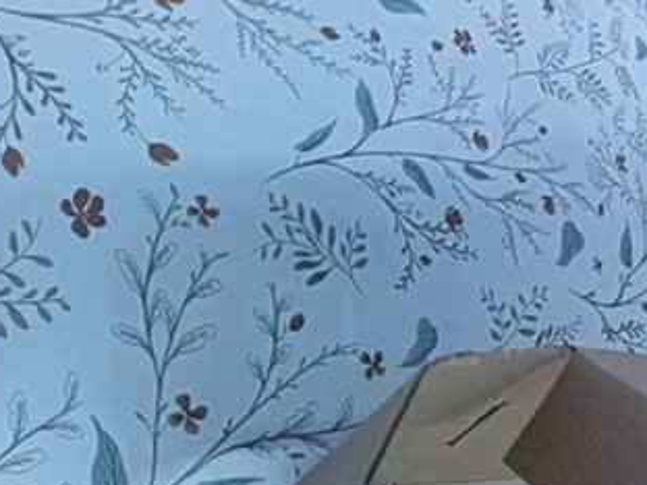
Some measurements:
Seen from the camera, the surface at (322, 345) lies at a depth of 27.5 centimetres.
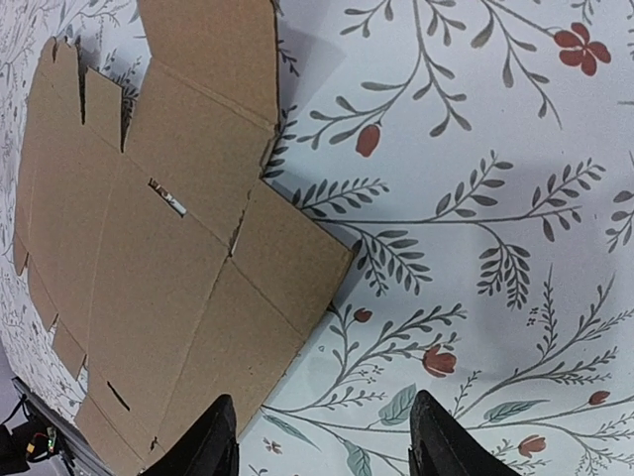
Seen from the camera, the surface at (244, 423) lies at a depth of 15.3 centimetres.
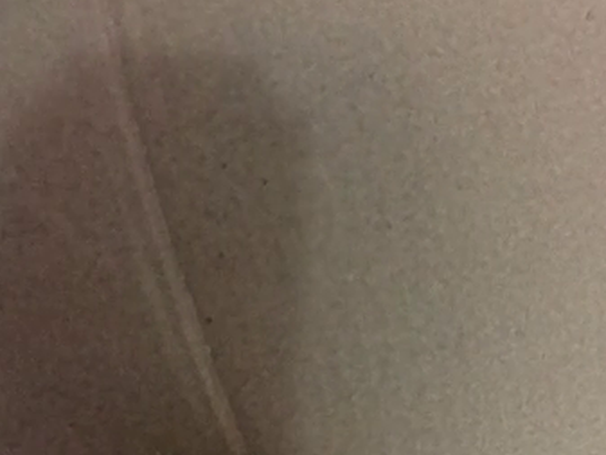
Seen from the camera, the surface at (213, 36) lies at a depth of 7.7 centimetres.
